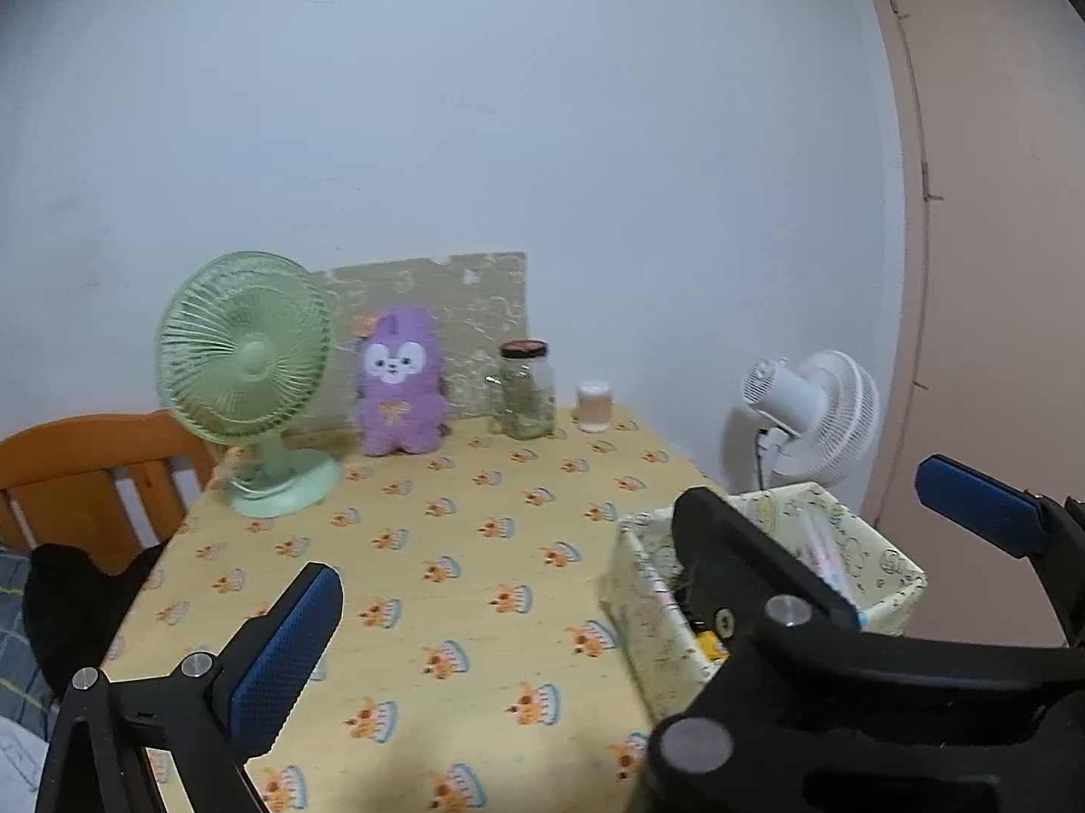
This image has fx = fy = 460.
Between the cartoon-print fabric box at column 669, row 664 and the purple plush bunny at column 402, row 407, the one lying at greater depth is the purple plush bunny.
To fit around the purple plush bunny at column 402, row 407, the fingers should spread 12.0 centimeters.
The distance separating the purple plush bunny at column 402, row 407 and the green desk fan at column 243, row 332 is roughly 27.5 centimeters.
